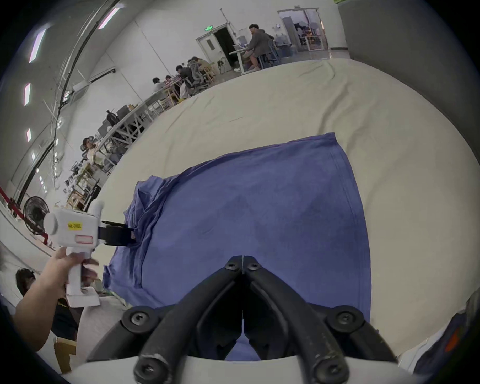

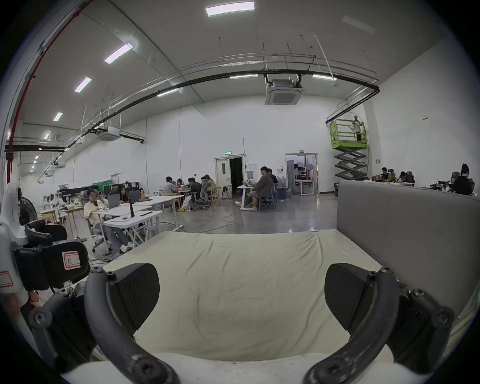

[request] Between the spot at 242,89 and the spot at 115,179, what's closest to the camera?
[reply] Going with the spot at 242,89.
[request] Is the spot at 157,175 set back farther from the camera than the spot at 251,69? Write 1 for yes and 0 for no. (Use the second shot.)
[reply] 1
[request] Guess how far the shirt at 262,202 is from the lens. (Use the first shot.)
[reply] Approximately 23.5 cm.
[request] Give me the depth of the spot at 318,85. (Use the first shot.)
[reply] 41.7 cm from the camera.
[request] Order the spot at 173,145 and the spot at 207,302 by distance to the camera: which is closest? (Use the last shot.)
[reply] It's the spot at 207,302.
